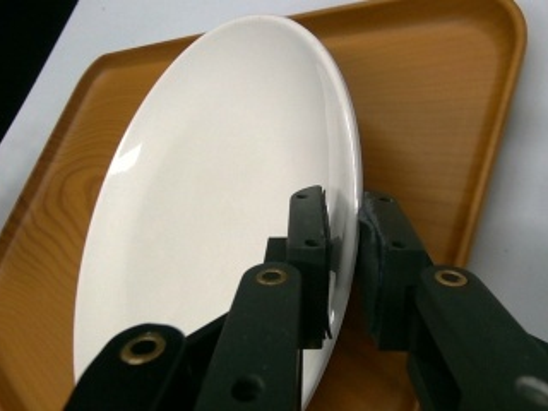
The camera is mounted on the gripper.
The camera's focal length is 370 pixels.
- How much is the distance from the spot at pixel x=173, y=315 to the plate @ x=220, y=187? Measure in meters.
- Taking depth into account, the spot at pixel x=173, y=315 and the plate @ x=220, y=187 are 0.065 m apart.
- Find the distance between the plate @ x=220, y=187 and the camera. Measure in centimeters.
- The distance between the lens and the plate @ x=220, y=187 is 19.0 cm.
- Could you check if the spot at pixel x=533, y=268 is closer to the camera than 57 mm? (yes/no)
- No.
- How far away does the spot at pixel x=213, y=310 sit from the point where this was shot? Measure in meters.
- In camera coordinates, the spot at pixel x=213, y=310 has a depth of 0.166 m.
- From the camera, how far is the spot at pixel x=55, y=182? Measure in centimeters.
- Seen from the camera, the spot at pixel x=55, y=182 lies at a depth of 34.5 cm.
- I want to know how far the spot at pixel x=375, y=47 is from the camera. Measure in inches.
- Looking through the camera, the spot at pixel x=375, y=47 is about 6.6 in away.
